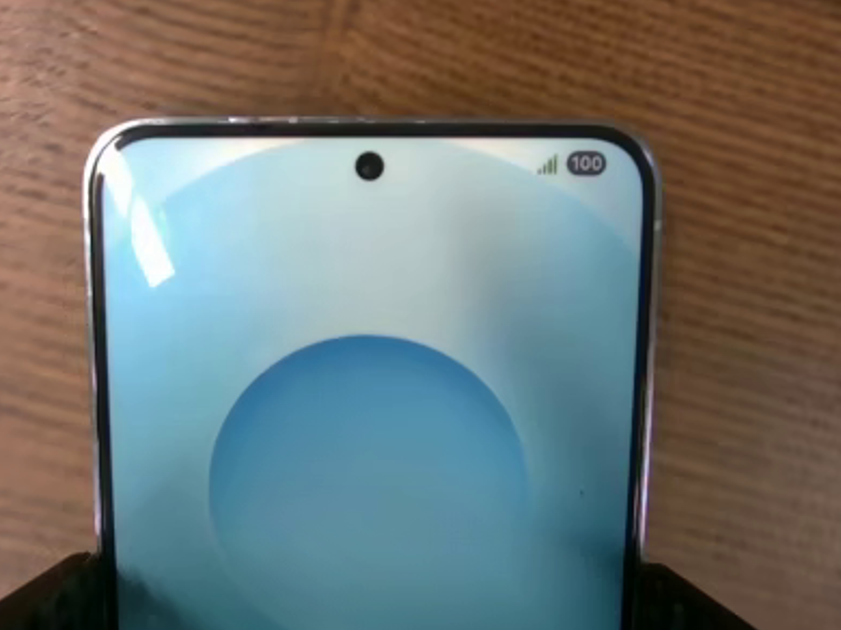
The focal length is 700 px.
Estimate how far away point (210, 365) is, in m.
0.086
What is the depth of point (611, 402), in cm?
9.0
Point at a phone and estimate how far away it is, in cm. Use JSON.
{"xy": [369, 281], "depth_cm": 8.6}
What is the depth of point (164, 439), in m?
0.087
